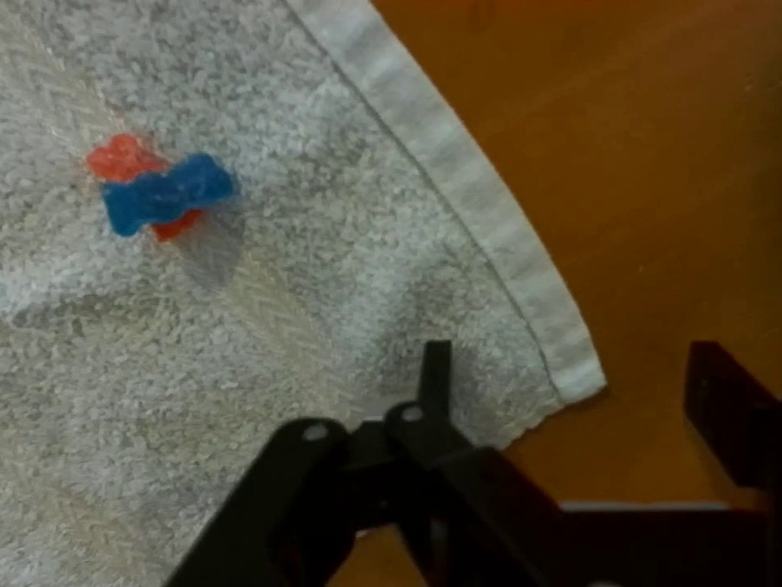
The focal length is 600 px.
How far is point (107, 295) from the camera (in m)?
0.16
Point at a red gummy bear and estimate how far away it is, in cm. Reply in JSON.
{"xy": [122, 157], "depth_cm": 14.5}
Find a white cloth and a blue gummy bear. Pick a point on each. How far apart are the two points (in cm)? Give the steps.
White cloth: pixel (305, 164), depth ≈ 14.9 cm
Blue gummy bear: pixel (168, 194), depth ≈ 14.0 cm
Gap in the image plane ≈ 3.1 cm
Depth gap = 14.9 - 14.0 = 0.9 cm
Total distance = √(gap in the image plane² + depth gap²) = √(3.1² + 0.9²) = 3.2 cm
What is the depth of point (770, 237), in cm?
16.3
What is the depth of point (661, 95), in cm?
14.9
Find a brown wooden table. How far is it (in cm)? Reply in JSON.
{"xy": [656, 205], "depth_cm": 15.9}
